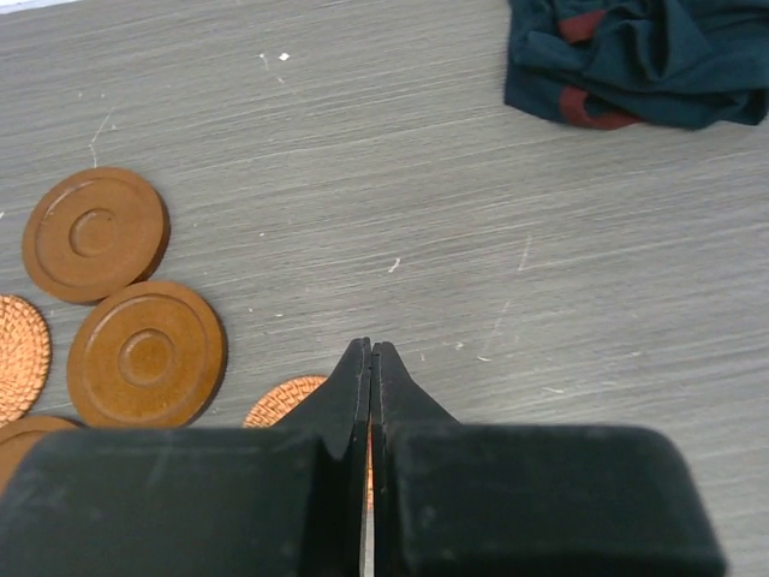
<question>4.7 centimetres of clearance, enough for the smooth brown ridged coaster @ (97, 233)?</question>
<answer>No.</answer>
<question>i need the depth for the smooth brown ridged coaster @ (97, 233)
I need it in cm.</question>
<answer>Approximately 35.2 centimetres.</answer>
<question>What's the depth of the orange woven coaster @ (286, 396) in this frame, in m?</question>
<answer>I'd say 0.312 metres.</answer>
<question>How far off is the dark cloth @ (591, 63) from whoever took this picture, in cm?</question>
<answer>Close to 31.2 centimetres.</answer>
